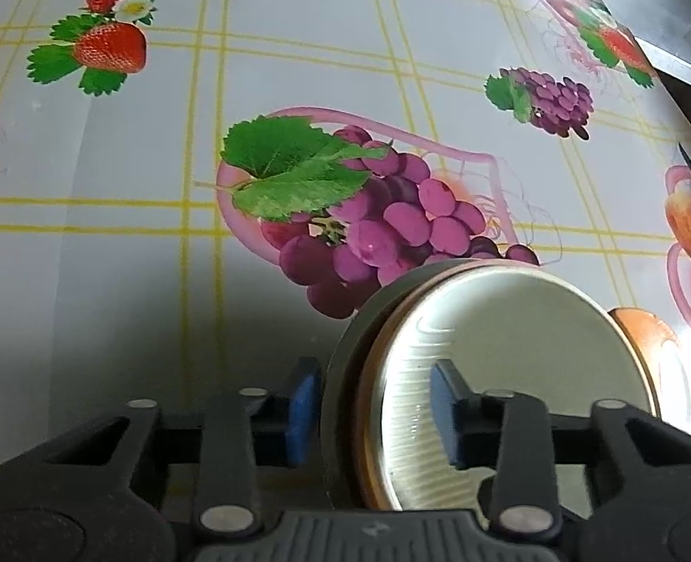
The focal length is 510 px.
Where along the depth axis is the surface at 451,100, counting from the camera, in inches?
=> approximately 11.6 inches
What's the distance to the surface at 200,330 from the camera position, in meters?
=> approximately 0.191 meters
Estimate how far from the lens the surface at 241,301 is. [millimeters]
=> approximately 202 millimeters
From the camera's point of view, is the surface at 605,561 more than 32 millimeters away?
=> yep
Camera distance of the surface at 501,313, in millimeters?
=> approximately 170 millimeters
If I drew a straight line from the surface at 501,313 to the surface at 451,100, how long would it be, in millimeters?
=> approximately 175 millimeters
